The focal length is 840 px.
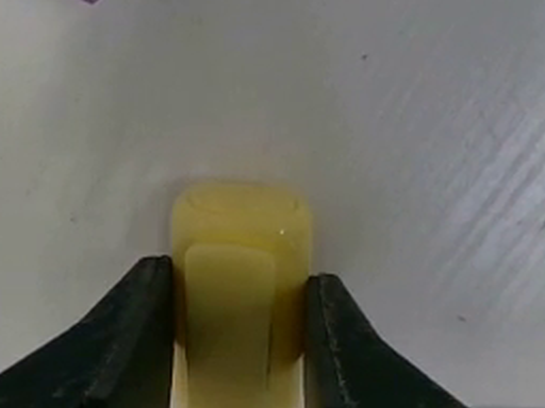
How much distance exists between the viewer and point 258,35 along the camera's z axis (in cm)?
13.9

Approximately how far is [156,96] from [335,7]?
0.112ft

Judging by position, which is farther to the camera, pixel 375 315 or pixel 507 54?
pixel 375 315

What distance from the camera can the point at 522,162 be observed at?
14.7 centimetres

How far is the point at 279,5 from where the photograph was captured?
0.136 m

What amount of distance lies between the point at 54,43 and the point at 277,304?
0.190ft

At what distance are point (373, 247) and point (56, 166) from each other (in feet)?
0.196

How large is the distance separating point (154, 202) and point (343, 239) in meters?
0.035

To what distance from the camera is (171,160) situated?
15.0cm

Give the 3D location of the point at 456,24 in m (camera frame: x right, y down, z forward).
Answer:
(0.030, -0.030, 0.137)

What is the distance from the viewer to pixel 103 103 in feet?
0.476

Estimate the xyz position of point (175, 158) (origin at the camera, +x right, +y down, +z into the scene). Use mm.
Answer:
(-17, -8, 149)

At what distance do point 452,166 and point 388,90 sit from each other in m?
0.018

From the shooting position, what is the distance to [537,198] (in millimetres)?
150

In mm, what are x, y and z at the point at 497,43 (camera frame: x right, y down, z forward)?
(37, -27, 138)

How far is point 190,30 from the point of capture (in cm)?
13.9

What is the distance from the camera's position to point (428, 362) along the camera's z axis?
167 mm

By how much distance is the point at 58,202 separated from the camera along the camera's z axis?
0.154 m

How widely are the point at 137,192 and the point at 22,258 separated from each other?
27 mm
